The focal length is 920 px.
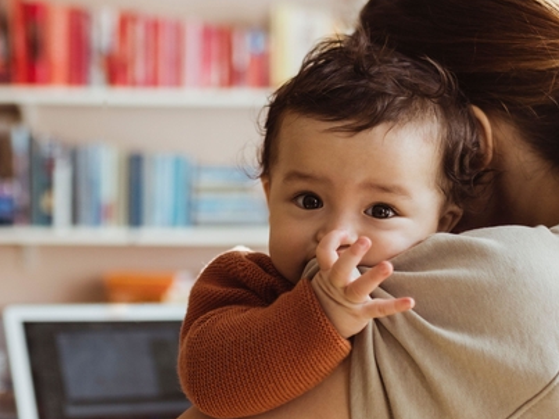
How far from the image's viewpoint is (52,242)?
3.20 meters

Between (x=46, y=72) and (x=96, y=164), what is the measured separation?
36 cm

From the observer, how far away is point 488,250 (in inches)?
27.7

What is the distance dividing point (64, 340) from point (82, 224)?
1677 mm

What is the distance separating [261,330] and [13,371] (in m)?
0.92

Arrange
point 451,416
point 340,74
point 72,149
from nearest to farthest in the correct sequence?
point 451,416 → point 340,74 → point 72,149

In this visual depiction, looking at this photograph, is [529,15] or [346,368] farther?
[529,15]

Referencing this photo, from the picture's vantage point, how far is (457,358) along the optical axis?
674 mm

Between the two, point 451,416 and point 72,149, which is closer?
point 451,416

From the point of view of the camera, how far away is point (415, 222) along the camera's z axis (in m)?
0.86

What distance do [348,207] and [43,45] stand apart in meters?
2.51

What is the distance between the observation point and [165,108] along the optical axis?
11.4 ft

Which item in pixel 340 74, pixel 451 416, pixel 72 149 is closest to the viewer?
pixel 451 416

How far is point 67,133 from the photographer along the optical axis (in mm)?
3420

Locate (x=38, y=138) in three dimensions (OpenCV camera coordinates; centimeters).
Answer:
(-86, -25, 321)

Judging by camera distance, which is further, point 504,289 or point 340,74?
point 340,74

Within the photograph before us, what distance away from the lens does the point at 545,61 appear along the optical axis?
2.81 ft

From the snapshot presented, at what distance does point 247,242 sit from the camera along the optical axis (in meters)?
3.35

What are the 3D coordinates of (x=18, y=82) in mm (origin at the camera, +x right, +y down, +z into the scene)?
(-906, -442, 3144)

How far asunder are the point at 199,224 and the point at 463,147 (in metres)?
2.45

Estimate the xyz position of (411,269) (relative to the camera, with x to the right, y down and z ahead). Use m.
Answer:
(0.10, 0.05, 0.74)

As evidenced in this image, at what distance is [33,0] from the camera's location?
3.18 metres

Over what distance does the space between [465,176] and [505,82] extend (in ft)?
0.30
